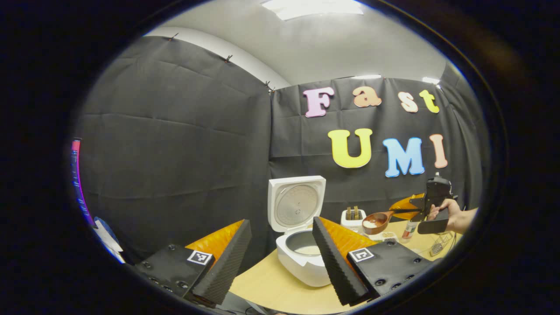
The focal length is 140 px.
Query: Work out how much farther the white chopstick holder at 353,217 lies from the camera than the wooden spoon at 376,222 does. [cm] Leave out the unit.
Result: 25.0
Query: Give the 3D distance separating the wooden spoon at 376,222 and the white rice cooker at 302,262. [cm] Leave out the unit.
Result: 27.5
Query: Which is more close to camera, the white rice cooker at 302,262 or the spot at 291,78?
Result: white rice cooker at 302,262
